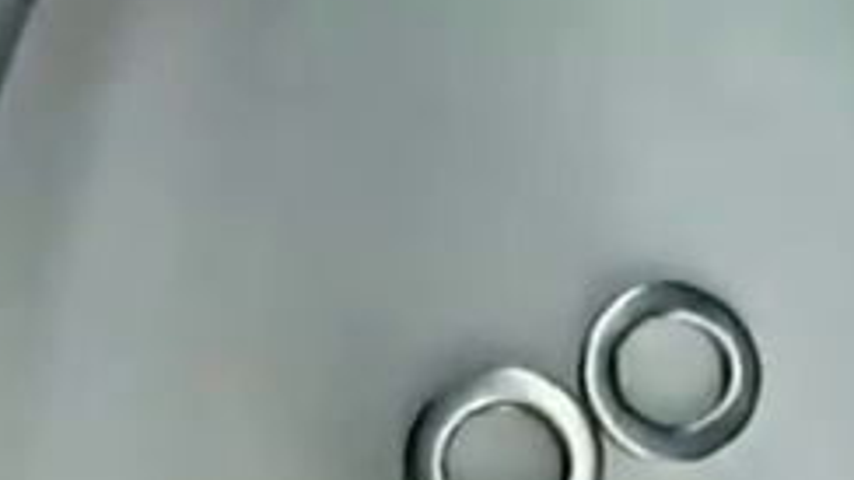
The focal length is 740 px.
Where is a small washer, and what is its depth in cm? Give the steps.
Location: (666, 299)
Edges: (670, 282), (670, 460)
Size in pixels = 460 - 282 = 178 px
Real size ≈ 3.4 cm
Distance = focal length * real size / size in pixels = 740 * 3.4 / 178 = 14.1 cm
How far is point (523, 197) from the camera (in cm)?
14.9
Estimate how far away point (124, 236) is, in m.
0.147
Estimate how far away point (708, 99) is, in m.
0.157
